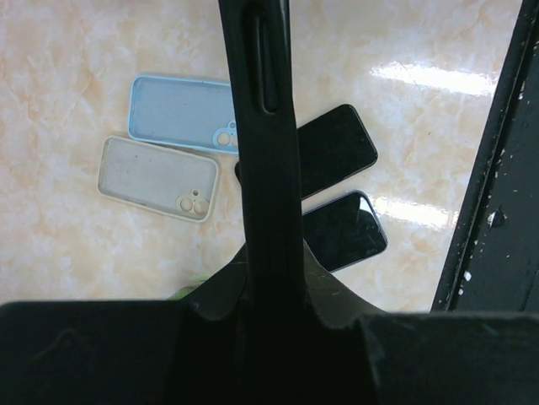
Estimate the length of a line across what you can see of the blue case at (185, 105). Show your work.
Physical size: about 7.7 cm
Opposite edges: (181, 146), (189, 79)
Apparent size = sqrt((189 - 181)^2 + (146 - 79)^2) = 67 px
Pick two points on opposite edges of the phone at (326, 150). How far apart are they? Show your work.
Physical size: about 7.1 cm
Opposite edges: (311, 121), (342, 180)
Apparent size = sqrt((342 - 311)^2 + (180 - 121)^2) = 67 px
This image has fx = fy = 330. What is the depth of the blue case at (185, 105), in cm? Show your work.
Distance from the camera = focal length * physical size / apparent size = 330 * 7.7 / 67 = 37.9 cm
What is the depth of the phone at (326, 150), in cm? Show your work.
Distance from the camera = focal length * physical size / apparent size = 330 * 7.1 / 67 = 35.0 cm
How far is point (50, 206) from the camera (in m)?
0.428
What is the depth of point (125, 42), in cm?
38.9
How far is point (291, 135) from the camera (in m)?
0.061
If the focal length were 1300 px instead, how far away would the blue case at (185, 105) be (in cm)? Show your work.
Distance from the camera = focal length * physical size / apparent size = 1300 * 7.7 / 67 = 149.4 cm
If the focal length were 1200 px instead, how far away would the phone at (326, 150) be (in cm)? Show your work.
Distance from the camera = focal length * physical size / apparent size = 1200 * 7.1 / 67 = 127.2 cm
